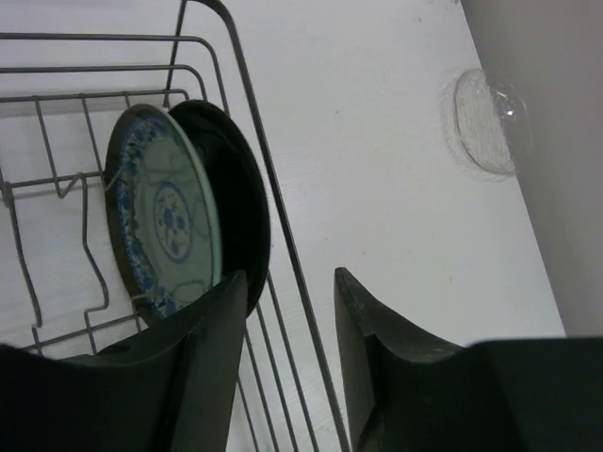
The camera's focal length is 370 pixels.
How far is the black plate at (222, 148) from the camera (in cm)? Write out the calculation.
Actual size ≈ 11.3 cm
Edge pixels: (200, 100), (263, 286)
Size in pixels = √((263 − 200)² + (286 − 100)²) = 196 px
Distance = focal length × actual size / size in pixels = 370 × 11.3 / 196 = 21.3 cm
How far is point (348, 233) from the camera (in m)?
0.386
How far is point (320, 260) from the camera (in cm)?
36.7
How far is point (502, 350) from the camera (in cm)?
3.3
